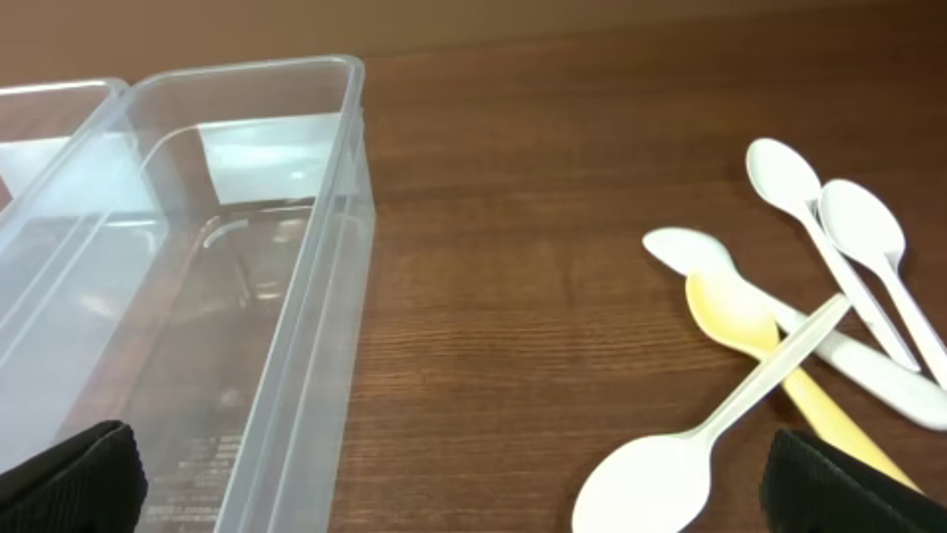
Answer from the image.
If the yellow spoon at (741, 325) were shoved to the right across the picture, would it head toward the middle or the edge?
The edge

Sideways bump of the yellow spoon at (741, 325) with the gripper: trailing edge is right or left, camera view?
Left

